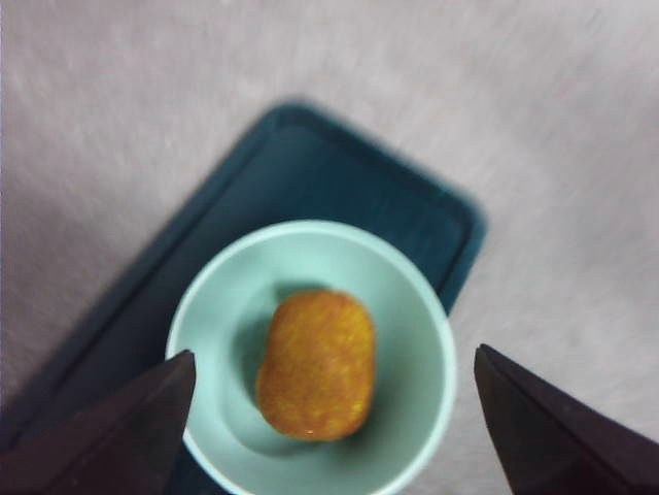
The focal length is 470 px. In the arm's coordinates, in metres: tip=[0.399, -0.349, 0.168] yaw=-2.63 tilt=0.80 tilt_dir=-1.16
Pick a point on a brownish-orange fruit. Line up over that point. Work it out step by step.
Brownish-orange fruit: pixel (314, 363)
Where the gripper would land: (320, 403)
Error right in the picture ≈ -0.002 m
Error up in the picture ≈ 0.016 m
Picture right, in the arm's axes = (cos(yaw), sin(yaw)) = (cos(-2.63), sin(-2.63)) = (-0.872, -0.490)
Picture up, in the arm's axes = (-sin(yaw), cos(yaw)) = (0.490, -0.872)
Move = error right * picture right + error up * picture up = -0.002 * (-0.872, -0.490) + 0.016 * (0.490, -0.872) = (0.010, -0.013) m
Target = tip + move = (0.399, -0.349) + (0.010, -0.013) = (0.409, -0.362) m
Distance to move = sqrt(0.010^2 + (-0.013)^2) = 0.016 m
Already lined up (within 0.02 m)? 0.016 < 0.02, so yes
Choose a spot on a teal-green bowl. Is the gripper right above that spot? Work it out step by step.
Teal-green bowl: pixel (411, 310)
Where the gripper would land: (320, 403)
Error right in the picture ≈ 0.045 m
Error up in the picture ≈ 0.044 m
Picture right, in the arm's axes = (cos(yaw), sin(yaw)) = (cos(-2.63), sin(-2.63)) = (-0.872, -0.490)
Picture up, in the arm's axes = (-sin(yaw), cos(yaw)) = (0.490, -0.872)
Move = error right * picture right + error up * picture up = 0.045 * (-0.872, -0.490) + 0.044 * (0.490, -0.872) = (-0.018, -0.060) m
Target = tip + move = (0.399, -0.349) + (-0.018, -0.060) = (0.381, -0.409) m
Distance to move = sqrt((-0.018)^2 + (-0.060)^2) = 0.063 m
Lined up (within 0.02 m)? 0.063 >= 0.02, so no
